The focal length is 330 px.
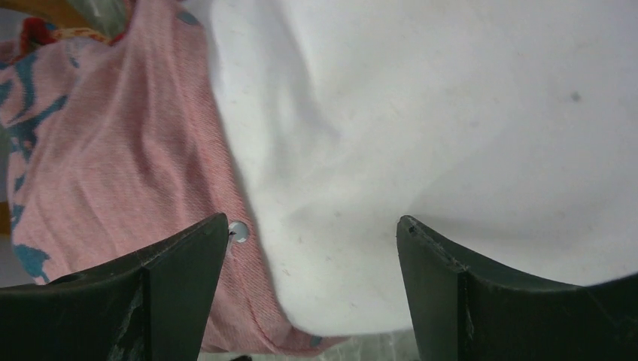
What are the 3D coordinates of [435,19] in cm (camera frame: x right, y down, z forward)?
(4.7, -6.8, 13.8)

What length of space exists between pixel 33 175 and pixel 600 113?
0.343 m

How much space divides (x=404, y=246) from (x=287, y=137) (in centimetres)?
7.9

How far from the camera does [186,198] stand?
7.25 inches

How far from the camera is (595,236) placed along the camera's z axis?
0.456 feet

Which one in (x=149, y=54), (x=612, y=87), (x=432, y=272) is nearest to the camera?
(x=432, y=272)

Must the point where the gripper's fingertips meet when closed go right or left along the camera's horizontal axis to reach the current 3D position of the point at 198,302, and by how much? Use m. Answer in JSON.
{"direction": "left", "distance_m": 0.039}

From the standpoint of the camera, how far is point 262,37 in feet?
0.553

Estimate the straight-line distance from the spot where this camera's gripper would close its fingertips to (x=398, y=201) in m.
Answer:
0.042

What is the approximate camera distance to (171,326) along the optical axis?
9.5 cm

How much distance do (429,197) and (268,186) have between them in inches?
3.23

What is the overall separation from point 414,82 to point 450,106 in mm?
19

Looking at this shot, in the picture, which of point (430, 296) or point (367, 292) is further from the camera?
point (367, 292)

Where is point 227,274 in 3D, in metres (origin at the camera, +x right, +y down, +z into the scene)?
(-0.056, 0.055, 0.188)

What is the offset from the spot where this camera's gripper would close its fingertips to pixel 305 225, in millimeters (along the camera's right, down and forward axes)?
(-5, 6, 22)

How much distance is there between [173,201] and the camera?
0.625ft

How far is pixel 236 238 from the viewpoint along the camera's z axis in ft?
0.594

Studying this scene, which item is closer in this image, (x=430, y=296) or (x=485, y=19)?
(x=430, y=296)

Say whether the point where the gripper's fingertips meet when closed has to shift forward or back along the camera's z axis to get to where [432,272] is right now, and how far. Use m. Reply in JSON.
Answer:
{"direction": "back", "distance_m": 0.049}

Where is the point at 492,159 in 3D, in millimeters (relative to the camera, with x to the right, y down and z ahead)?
(73, -8, 142)

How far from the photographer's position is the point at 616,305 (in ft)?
0.136

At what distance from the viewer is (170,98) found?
0.189 m

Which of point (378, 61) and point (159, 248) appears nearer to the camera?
point (159, 248)

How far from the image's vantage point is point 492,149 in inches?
5.58

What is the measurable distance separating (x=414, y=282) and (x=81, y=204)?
0.210m

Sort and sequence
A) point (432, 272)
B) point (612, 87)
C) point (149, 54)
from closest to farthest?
1. point (432, 272)
2. point (612, 87)
3. point (149, 54)
